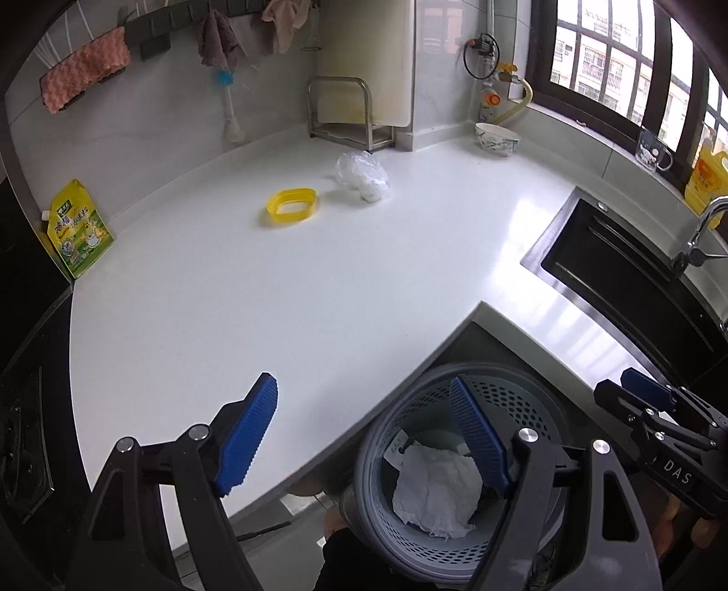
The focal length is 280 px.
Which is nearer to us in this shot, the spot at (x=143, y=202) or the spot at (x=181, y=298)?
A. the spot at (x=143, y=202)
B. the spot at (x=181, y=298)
B
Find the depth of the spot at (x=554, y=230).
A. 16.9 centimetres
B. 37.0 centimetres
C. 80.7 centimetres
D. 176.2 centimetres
B
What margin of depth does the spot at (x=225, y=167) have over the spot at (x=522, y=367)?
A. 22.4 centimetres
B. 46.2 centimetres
A
